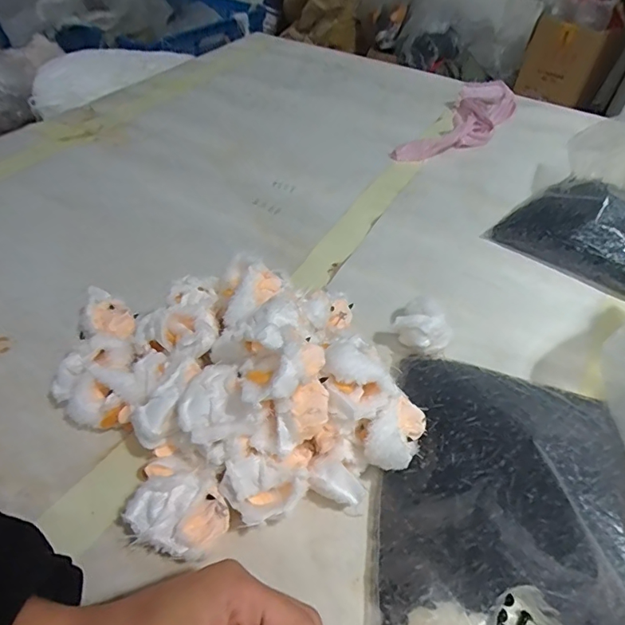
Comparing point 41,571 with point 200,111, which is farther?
point 200,111

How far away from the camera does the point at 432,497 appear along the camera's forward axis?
0.325 m

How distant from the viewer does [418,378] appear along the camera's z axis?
401 millimetres

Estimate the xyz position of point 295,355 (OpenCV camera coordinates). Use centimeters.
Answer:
(-1.1, 2.8, 29.9)

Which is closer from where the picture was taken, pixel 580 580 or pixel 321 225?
pixel 580 580

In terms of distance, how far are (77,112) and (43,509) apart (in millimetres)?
669

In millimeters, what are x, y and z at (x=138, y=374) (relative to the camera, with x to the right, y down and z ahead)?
(-138, 49, 362)

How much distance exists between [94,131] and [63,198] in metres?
0.192

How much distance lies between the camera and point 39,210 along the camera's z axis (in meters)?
0.555

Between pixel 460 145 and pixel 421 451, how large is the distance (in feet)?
1.762

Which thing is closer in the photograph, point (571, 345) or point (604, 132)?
point (571, 345)

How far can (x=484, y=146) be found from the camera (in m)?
0.713

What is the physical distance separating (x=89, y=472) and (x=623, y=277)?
0.557 m

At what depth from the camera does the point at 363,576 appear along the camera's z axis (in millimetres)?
309

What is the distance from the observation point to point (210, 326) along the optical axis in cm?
37.8

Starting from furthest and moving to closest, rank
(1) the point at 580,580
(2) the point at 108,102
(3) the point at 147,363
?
(2) the point at 108,102, (3) the point at 147,363, (1) the point at 580,580

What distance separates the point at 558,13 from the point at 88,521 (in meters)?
2.274

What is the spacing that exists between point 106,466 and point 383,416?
0.702 feet

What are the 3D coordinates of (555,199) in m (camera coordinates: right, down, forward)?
(0.289, -0.134, 0.542)

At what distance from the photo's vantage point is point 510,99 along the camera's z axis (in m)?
0.808

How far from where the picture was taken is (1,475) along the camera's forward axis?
0.334 meters

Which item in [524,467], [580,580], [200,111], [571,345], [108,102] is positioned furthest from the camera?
[108,102]

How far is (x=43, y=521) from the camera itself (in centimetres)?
31.4
